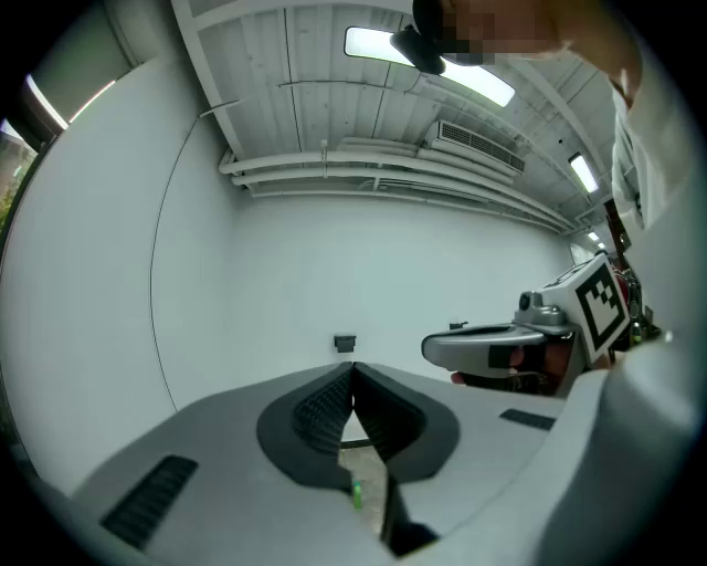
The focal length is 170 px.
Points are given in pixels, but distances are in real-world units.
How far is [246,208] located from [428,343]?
2067 millimetres

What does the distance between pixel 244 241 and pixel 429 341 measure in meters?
1.828

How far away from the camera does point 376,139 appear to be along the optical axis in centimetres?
126.0

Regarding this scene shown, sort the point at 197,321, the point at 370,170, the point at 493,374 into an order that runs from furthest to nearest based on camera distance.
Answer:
the point at 370,170 > the point at 197,321 > the point at 493,374

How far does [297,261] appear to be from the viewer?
148.7cm

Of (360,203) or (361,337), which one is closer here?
(361,337)

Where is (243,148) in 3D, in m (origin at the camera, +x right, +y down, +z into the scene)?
(-0.972, -1.219, 1.125)

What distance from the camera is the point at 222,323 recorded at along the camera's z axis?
1.285 m

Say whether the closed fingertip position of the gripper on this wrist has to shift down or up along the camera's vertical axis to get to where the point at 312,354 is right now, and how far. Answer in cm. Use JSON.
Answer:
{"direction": "down", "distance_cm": 56.6}

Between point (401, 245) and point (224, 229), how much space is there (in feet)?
5.686

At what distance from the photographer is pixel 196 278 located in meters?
0.976

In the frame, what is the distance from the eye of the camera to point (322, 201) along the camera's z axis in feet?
5.360

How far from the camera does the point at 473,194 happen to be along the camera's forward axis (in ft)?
4.799

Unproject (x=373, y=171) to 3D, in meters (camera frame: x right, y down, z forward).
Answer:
(0.217, -0.993, 1.339)

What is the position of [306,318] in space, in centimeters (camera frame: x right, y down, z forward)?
(-37.3, 32.2, 138.8)

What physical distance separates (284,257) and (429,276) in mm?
1392

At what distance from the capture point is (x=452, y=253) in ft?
5.215

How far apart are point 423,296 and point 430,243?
563 millimetres

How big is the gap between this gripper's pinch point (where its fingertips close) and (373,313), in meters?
1.351

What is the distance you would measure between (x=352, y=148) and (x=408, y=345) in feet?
5.922

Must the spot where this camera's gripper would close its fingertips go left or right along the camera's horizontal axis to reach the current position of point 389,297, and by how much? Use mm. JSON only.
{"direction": "right", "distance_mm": 345}

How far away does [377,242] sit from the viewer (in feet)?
5.133

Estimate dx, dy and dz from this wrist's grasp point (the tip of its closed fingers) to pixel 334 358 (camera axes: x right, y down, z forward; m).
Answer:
(-0.141, 0.602, 1.223)

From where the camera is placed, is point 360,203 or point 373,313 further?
point 360,203

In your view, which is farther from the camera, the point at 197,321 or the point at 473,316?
the point at 473,316

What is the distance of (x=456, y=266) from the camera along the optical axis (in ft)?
5.123

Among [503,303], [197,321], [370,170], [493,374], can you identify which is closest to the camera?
[493,374]
